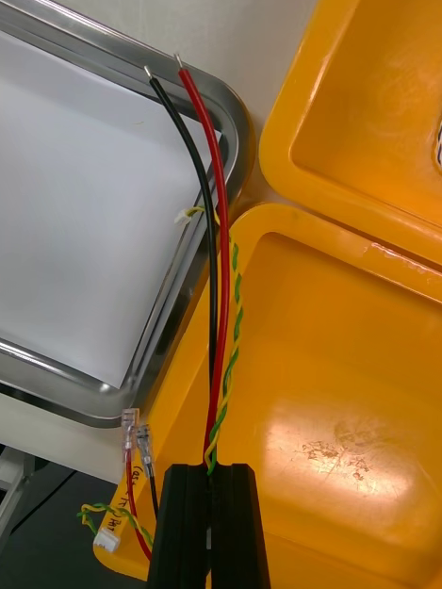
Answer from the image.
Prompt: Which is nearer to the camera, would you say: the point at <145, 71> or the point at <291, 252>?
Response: The point at <145, 71>.

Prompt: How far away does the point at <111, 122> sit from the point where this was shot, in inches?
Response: Roughly 9.3 inches.

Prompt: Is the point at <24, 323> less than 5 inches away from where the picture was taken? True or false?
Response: False.

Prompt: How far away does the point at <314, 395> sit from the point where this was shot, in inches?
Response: Roughly 11.9 inches.

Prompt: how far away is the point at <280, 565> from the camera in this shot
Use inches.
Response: Roughly 13.3 inches.

